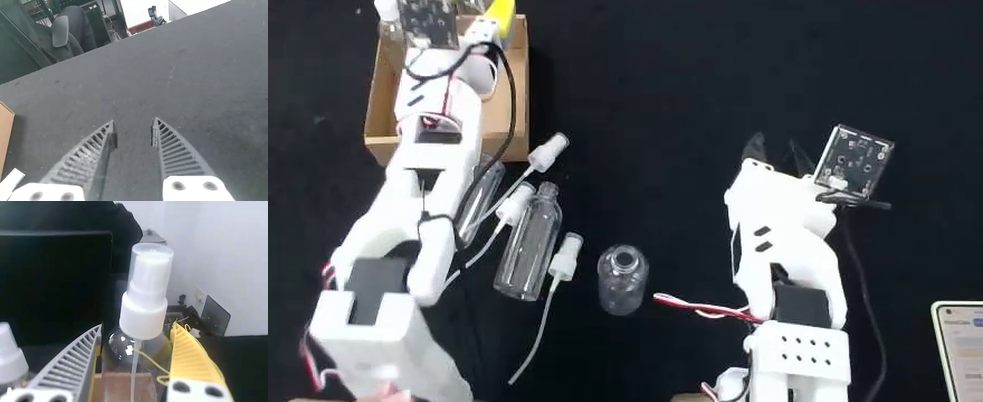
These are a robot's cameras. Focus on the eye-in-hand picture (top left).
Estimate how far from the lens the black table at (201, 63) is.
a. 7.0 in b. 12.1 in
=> b
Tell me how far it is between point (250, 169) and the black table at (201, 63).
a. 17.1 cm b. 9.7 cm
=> a
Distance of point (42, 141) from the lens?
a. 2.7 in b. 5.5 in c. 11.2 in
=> c
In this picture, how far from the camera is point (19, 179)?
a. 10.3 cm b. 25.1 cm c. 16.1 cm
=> b
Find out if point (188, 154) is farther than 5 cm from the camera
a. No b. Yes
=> b
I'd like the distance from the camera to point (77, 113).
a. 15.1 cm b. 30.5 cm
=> b
